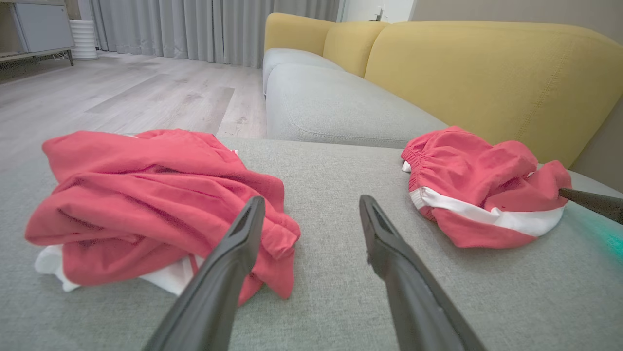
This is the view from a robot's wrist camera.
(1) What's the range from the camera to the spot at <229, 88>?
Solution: 207.1 centimeters.
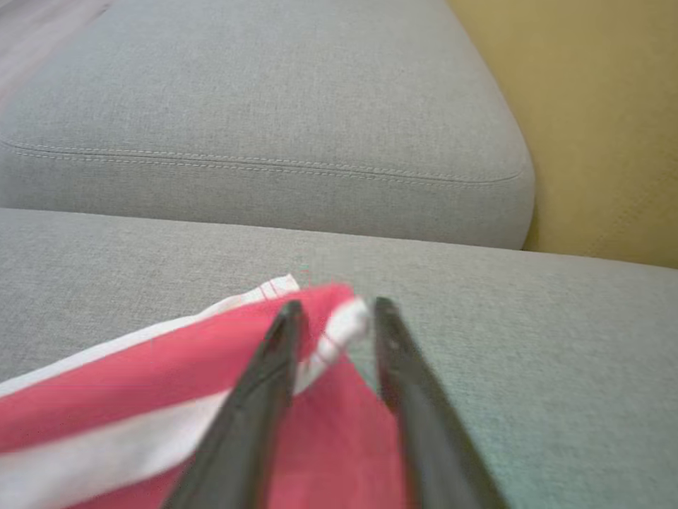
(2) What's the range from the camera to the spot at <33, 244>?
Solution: 18.0 centimeters.
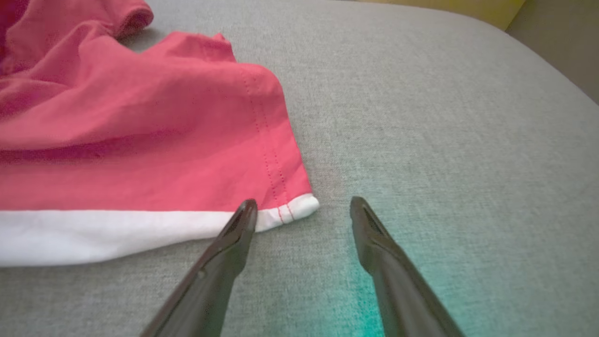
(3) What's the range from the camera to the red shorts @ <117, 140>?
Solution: 10.6 centimeters.
